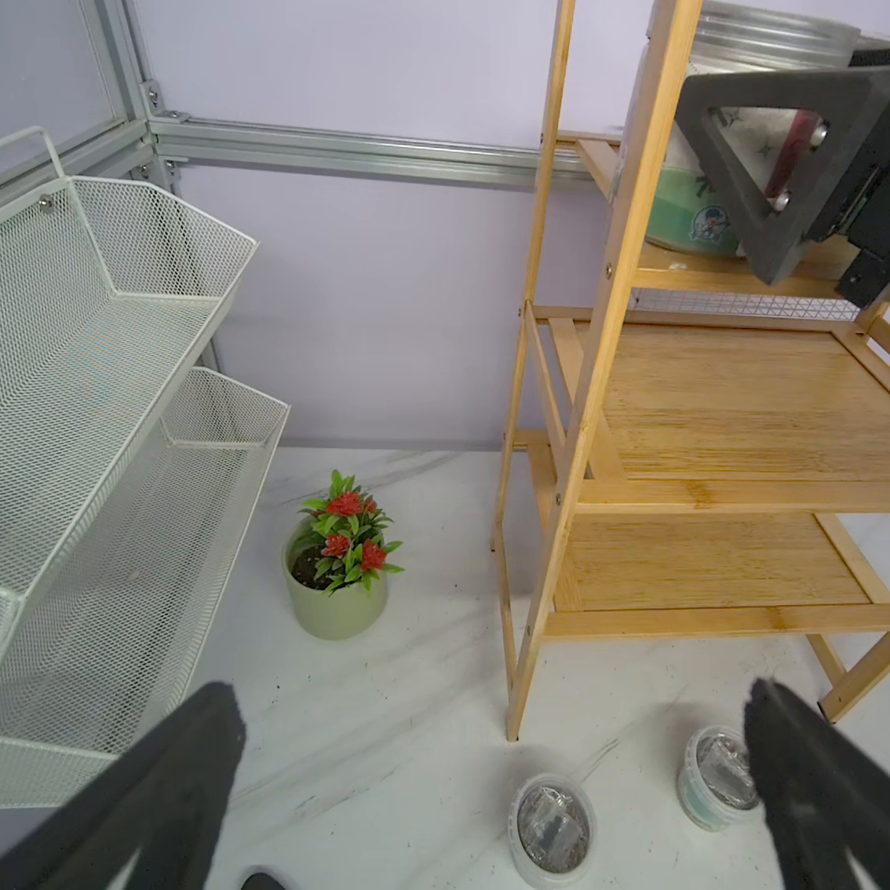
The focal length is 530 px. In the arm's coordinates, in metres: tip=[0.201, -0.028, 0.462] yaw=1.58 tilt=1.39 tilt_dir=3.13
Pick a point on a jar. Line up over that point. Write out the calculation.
Jar: pixel (684, 218)
Spot straight below the gripper: below the image
Offset right in the image ≈ 0.080 m
Offset up in the image ≈ 0.191 m
Image right, in the arm's axes = (cos(yaw), sin(yaw)) = (cos(1.58), sin(1.58)) = (-0.009, 1.000)
Image up, in the arm's axes = (-sin(yaw), cos(yaw)) = (-1.000, -0.009)
Move = offset right · image right + offset up · image up = 0.080 · (-0.009, 1.000) + 0.191 · (-1.000, -0.009) = (-0.192, 0.078) m
Goal = tip + move = (0.201, -0.028) + (-0.192, 0.078) = (0.009, 0.050) m
Distance to move = √((-0.192)² + 0.078²) = 0.207 m
Lined up already (within 0.02 m)? 0.207 ≥ 0.02, so no
